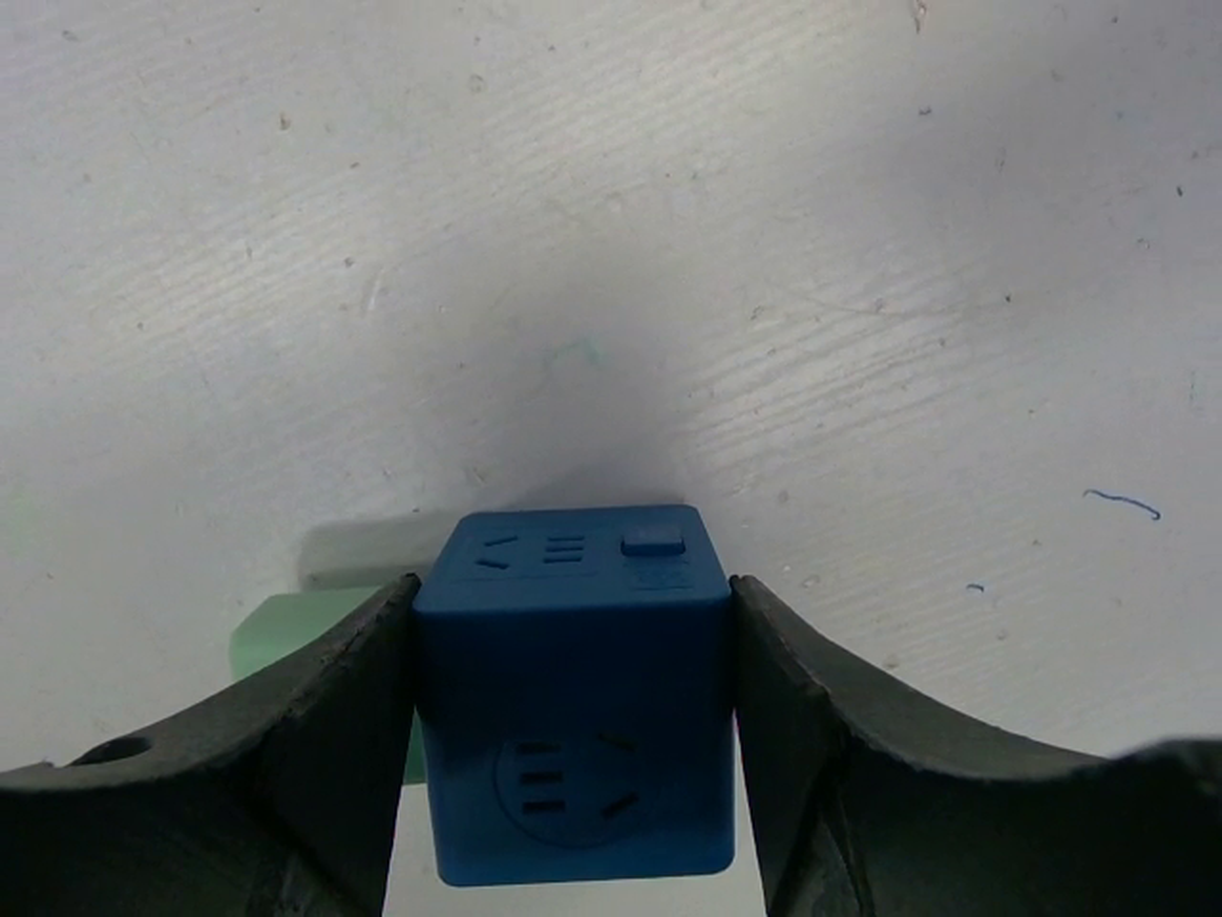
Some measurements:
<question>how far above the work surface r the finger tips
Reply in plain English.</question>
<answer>To bring its tips level with the work surface, the hand must descend 4.1 cm.</answer>
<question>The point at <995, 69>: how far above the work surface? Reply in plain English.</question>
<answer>The point at <995, 69> is 0.0 cm above the work surface.</answer>
